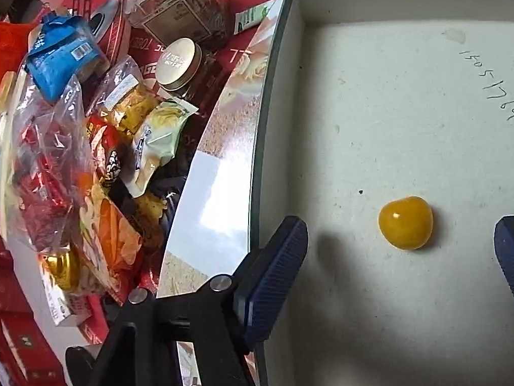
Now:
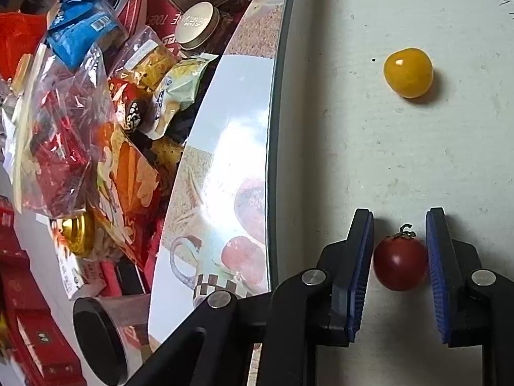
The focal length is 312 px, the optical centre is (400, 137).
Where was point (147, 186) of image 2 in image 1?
[130, 246]
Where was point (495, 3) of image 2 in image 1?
[503, 117]
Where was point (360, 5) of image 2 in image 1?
[347, 113]
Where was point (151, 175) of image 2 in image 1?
[134, 237]
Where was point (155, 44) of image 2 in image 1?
[135, 81]
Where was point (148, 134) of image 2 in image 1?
[129, 186]
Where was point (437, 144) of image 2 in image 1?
[426, 294]
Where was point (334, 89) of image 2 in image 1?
[317, 224]
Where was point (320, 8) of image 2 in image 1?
[300, 112]
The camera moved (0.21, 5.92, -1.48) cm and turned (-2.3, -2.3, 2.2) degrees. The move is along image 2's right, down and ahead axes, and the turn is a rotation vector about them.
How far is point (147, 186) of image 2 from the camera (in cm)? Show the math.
Same point in image 1: (130, 246)
Lens distortion: too large to triangulate
Depth ~ 23.3 cm
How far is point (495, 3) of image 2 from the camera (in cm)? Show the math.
Same point in image 1: (503, 117)
Lens distortion: too large to triangulate
Depth ~ 16.4 cm
